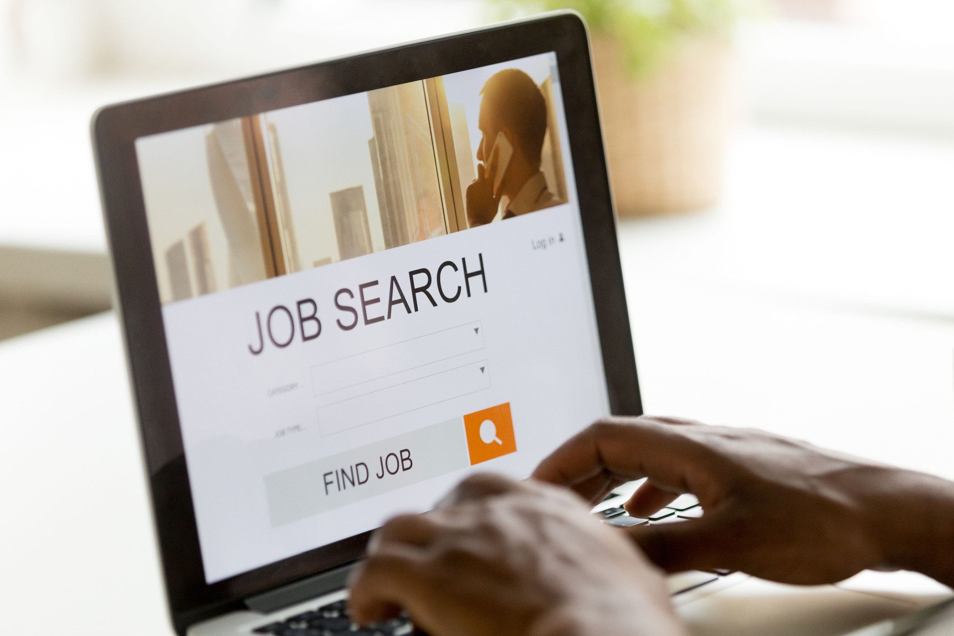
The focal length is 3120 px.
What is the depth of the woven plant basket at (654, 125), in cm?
215.6
